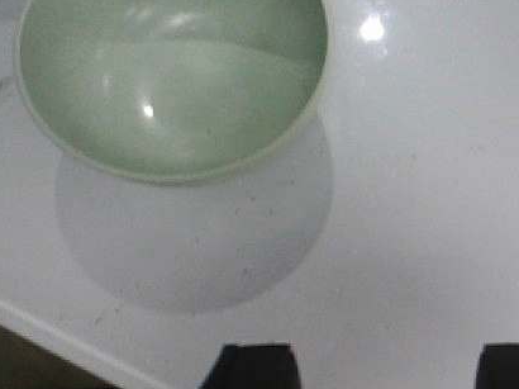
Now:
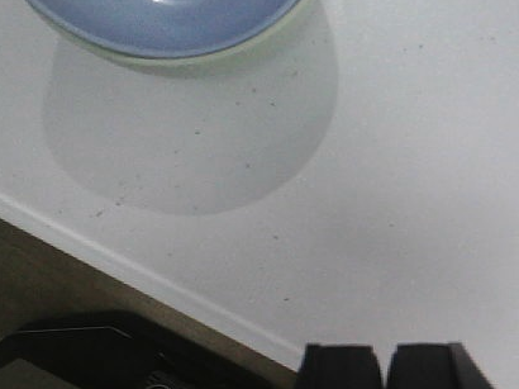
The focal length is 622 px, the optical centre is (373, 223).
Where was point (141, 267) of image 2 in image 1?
[137, 375]
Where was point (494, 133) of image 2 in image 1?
[484, 237]
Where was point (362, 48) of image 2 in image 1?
[356, 156]
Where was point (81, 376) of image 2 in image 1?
out of view
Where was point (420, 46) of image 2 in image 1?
[412, 153]
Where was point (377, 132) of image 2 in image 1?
[371, 236]
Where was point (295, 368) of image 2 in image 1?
out of view
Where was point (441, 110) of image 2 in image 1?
[432, 215]
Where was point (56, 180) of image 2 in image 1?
[57, 287]
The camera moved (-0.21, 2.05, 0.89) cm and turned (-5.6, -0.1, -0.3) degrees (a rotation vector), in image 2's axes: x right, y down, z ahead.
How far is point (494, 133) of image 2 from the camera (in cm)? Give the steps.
Same point in image 1: (484, 237)
Lens distortion: small
Without the rotation = (484, 237) rotated by (5.6, 0.1, 0.3) degrees = (485, 177)
Shift in y = 177 - 133 = 44 px
Pixels from centre = 177 - 223 = -46 px
Depth = (focal length * move down - pixels from centre * move ahead) / shift = (622 * 2.05 - (-46) * 0.89) / 44 = (1275.1 - (-40.94)) / 44 = 1316.04 / 44 = 29.9 cm
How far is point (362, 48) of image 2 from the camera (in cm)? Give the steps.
Same point in image 1: (356, 156)
Lens distortion: small
Without the rotation = (356, 156) rotated by (5.6, 0.1, 0.3) degrees = (357, 94)
Shift in y = 94 - 48 = 46 px
Pixels from centre = 94 - 223 = -129 px
Depth = (focal length * move down - pixels from centre * move ahead) / shift = (622 * 2.05 - (-129) * 0.89) / 46 = (1275.1 - (-114.81)) / 46 = 1389.91 / 46 = 30.2 cm
